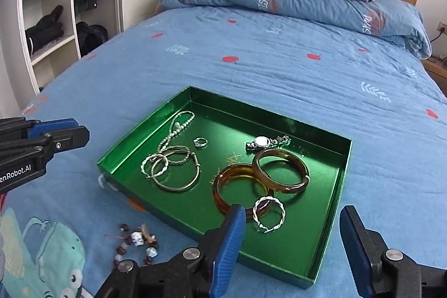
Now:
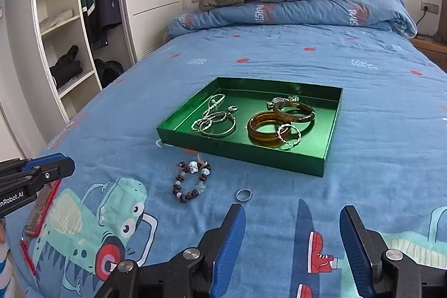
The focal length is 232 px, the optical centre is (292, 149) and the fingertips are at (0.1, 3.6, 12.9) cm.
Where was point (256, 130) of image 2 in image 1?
[224, 195]
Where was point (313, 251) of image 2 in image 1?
out of view
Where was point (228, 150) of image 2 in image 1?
[184, 222]
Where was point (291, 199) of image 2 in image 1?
out of view
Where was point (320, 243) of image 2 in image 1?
out of view
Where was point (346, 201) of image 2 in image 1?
out of view
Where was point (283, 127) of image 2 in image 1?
[262, 201]
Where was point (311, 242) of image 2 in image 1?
out of view
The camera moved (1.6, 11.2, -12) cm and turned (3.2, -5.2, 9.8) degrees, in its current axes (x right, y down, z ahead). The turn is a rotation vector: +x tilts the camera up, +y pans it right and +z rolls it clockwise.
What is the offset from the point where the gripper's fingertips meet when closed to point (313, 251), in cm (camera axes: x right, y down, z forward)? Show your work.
In image 1: out of view, so can't triangulate
Estimated depth ≈ 23.5 cm
Right of the camera ≈ 2.2 cm
Down from the camera ≈ 11.1 cm
Offset = (right, down, depth) - fingertips = (2.2, 11.1, 23.5) - (0.1, 3.6, 12.9) = (2.1, 7.5, 10.6) cm
Between the fingers? no
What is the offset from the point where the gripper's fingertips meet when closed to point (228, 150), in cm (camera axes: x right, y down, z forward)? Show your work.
In image 1: (184, 222)
Lens distortion: too large to triangulate
Estimated depth ≈ 33.6 cm
Right of the camera ≈ -9.6 cm
Down from the camera ≈ 0.1 cm
Offset = (right, down, depth) - fingertips = (-9.6, 0.1, 33.6) - (0.1, 3.6, 12.9) = (-9.7, -3.5, 20.7) cm
Between the fingers? no
